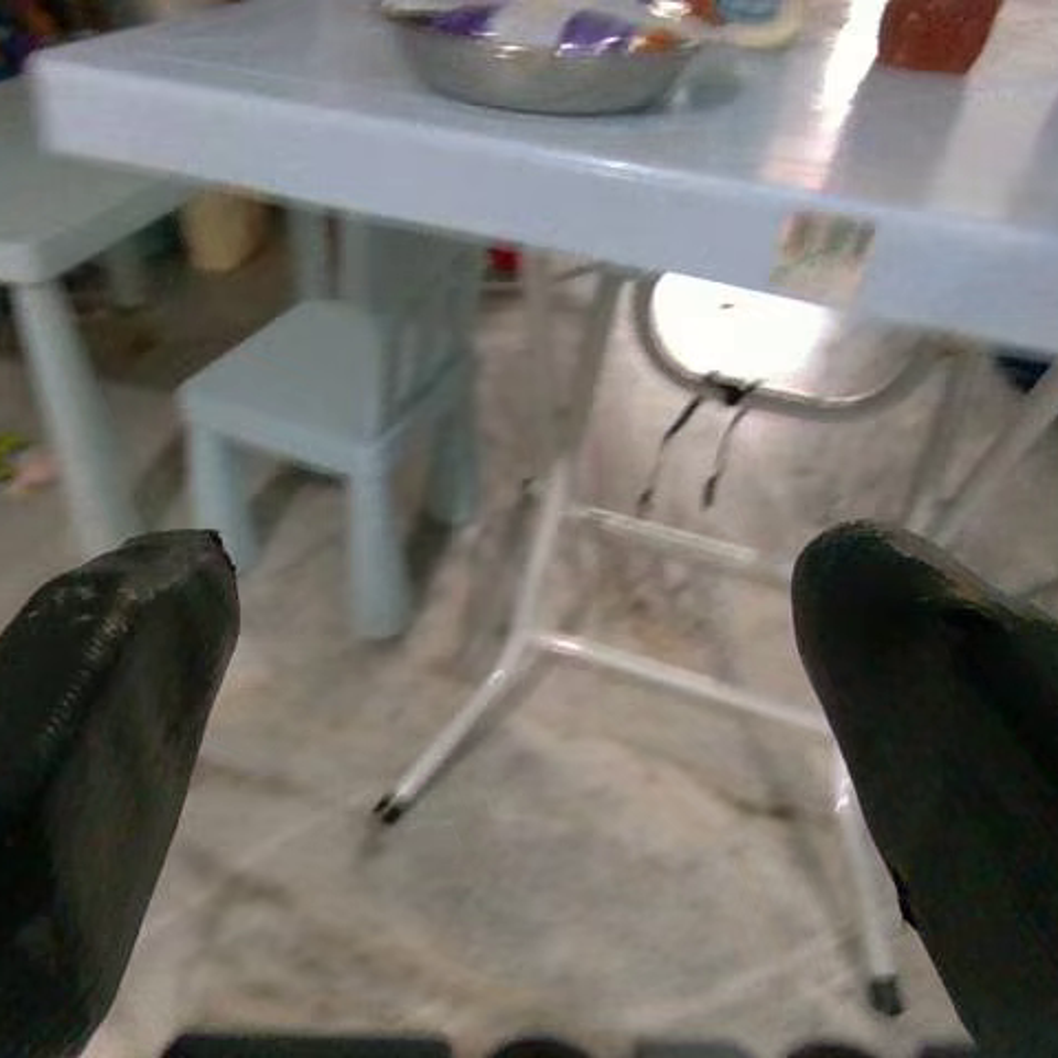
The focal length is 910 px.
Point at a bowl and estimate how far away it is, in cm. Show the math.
Location: (479, 71)
Edges: (407, 58), (675, 83)
Size in the image = sqrt((675 - 407)^2 + (83 - 58)^2) = 269 px
Actual size ≈ 11.2 cm
Distance from the camera = focal length * actual size / size in the image = 910 * 11.2 / 269 = 37.9 cm
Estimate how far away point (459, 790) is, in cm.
94.5
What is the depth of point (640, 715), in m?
1.016
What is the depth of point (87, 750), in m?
0.063
